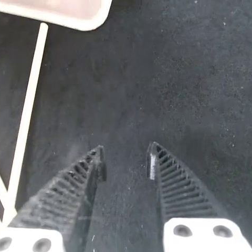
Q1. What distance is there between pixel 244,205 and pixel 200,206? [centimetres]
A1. 9.5 cm.

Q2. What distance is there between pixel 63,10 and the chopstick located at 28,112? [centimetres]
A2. 8.5 cm.

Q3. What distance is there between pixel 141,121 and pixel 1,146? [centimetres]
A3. 10.3 cm.

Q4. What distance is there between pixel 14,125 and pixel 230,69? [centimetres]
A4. 16.6 cm.

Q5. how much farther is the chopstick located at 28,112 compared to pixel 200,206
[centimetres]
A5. 8.7 cm.

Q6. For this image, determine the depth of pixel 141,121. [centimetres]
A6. 17.5 cm.

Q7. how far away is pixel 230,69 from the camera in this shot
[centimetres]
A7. 18.0 cm.

